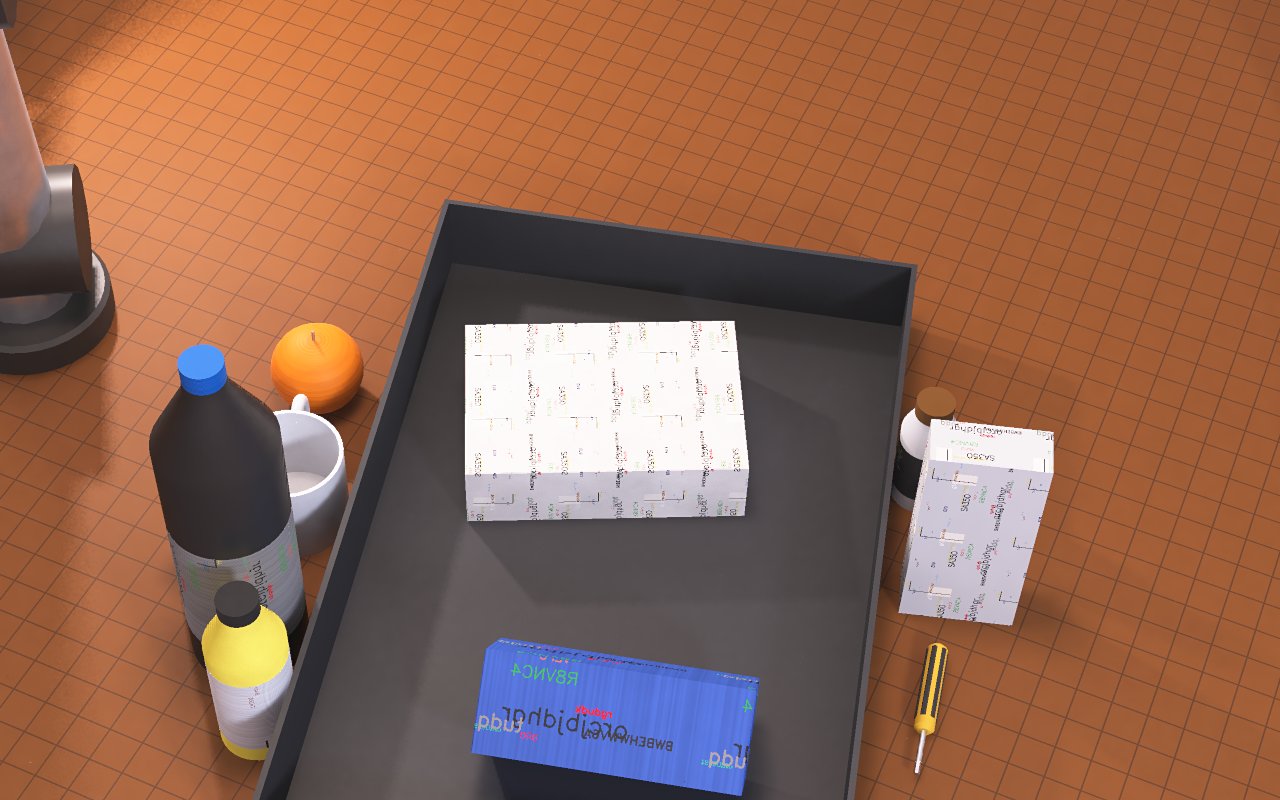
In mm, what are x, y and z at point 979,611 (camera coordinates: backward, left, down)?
(-1687, -258, 161)

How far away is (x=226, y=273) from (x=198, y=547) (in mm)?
450

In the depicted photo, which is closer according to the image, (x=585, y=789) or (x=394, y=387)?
(x=585, y=789)

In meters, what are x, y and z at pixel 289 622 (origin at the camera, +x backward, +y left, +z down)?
(-1.615, 0.255, 0.162)

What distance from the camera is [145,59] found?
208.8 cm

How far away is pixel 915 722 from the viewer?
1.62m

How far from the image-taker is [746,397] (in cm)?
183.4

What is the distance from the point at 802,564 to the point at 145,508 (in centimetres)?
51.7

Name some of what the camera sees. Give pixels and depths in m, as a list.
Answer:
- screwdriver [929, 696]: 1.635 m

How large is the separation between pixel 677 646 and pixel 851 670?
13.1 centimetres

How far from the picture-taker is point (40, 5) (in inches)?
84.00

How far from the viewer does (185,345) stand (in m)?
1.86

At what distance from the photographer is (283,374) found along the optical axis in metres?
1.77

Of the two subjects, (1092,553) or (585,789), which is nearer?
(585,789)

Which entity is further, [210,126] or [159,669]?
[210,126]

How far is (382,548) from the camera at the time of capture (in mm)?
1723

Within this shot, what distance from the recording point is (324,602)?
1610 millimetres

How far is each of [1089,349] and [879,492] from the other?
9.79 inches
